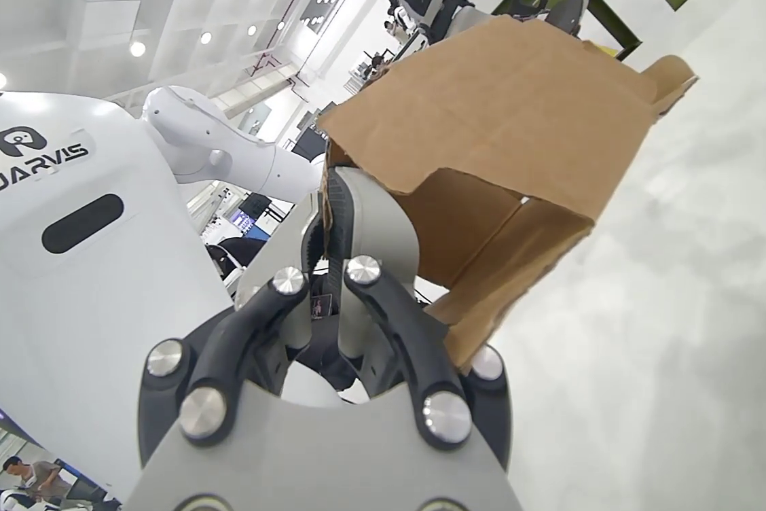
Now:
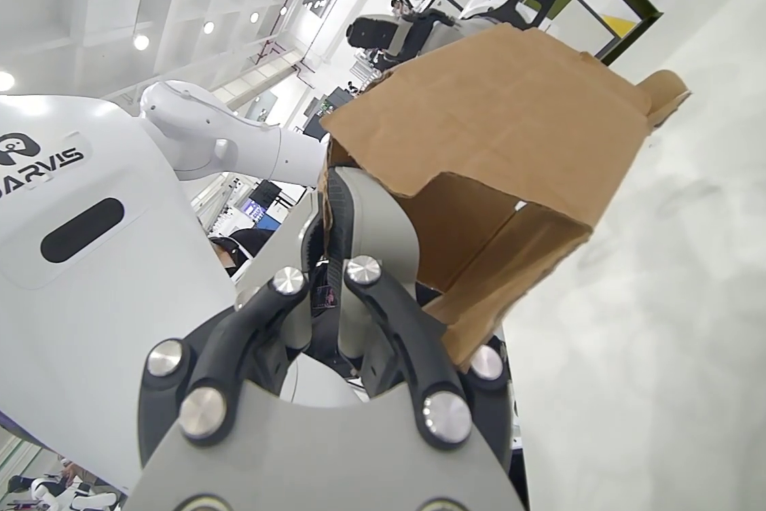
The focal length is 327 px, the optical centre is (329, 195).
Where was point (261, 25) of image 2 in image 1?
[258, 38]
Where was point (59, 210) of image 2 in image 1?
[62, 203]
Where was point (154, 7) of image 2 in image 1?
[152, 15]
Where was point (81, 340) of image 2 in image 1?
[75, 331]
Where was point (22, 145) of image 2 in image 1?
[29, 138]
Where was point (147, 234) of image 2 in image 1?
[144, 231]
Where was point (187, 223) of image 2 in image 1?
[183, 225]
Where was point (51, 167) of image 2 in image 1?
[57, 161]
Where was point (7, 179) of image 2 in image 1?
[13, 170]
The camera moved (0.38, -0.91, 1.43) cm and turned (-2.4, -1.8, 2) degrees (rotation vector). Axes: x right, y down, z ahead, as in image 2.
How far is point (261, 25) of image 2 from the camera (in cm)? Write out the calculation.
In image 1: (258, 38)
Lens distortion: small
With the camera's turn undone = (258, 38) rotated by (2.4, 1.8, -2) degrees = (262, 24)
Parallax in x = 262 - 261 = 1 px, too small to triangulate
Estimated depth ≈ 652.3 cm
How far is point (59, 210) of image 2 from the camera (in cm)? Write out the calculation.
In image 1: (62, 203)
Lens distortion: small
With the camera's turn undone = (62, 203) rotated by (2.4, 1.8, -2) degrees = (79, 198)
Parallax in x = 79 - 59 = 20 px
Pixels from centre = 79 - 329 = -250 px
Depth = (focal length · move right - pixels from centre · move ahead) / parallax = (327 · 0.38 - (-250) · 1.43) / 20 = (124.26 - (-357.5)) / 20 = 481.76 / 20 = 24.1 cm
